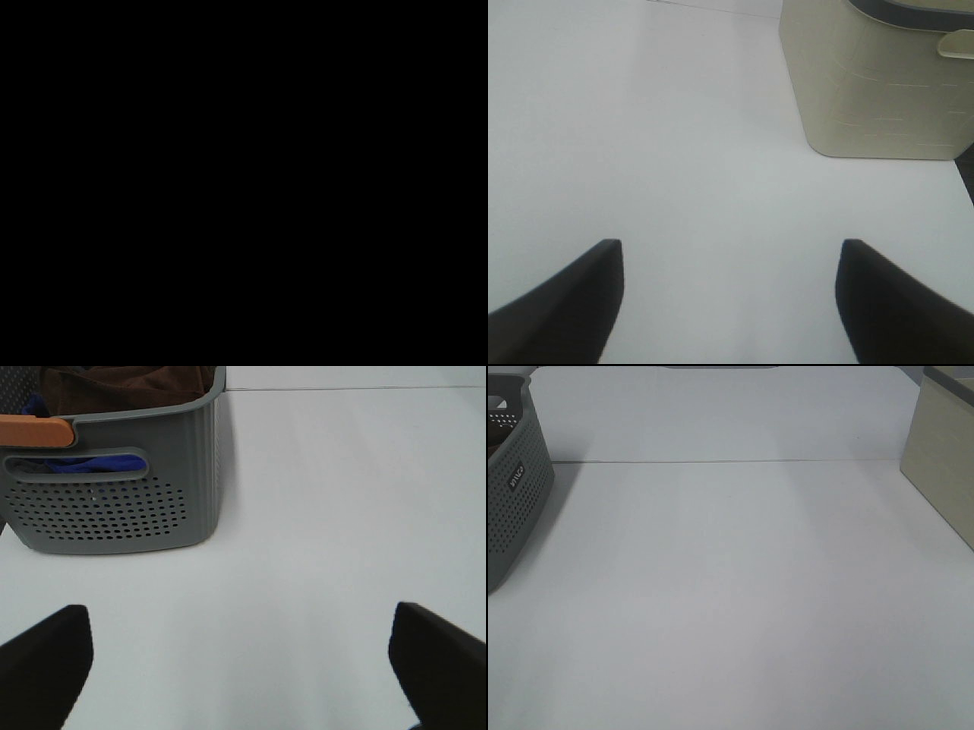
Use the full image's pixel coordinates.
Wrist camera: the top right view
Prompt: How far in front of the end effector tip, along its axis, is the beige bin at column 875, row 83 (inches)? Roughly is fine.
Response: 11 in.

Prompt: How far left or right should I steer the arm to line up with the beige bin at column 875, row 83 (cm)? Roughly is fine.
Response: 15 cm to the right.

